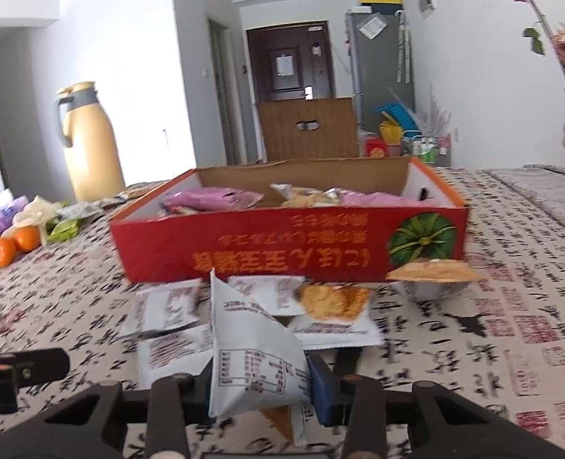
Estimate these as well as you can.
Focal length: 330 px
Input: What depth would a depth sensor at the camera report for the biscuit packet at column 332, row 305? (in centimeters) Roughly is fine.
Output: 23 centimeters.
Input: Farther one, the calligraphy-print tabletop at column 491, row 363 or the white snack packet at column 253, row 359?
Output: It would be the calligraphy-print tabletop.
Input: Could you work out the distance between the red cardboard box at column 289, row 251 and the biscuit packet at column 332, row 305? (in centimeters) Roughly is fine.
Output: Best guess: 6 centimeters.
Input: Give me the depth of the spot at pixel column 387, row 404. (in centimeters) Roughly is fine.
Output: Its depth is about 8 centimeters.
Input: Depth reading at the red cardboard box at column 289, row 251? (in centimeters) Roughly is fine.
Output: About 28 centimeters.
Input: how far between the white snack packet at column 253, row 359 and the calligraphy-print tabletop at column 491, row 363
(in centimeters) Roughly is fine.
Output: That's roughly 17 centimeters.
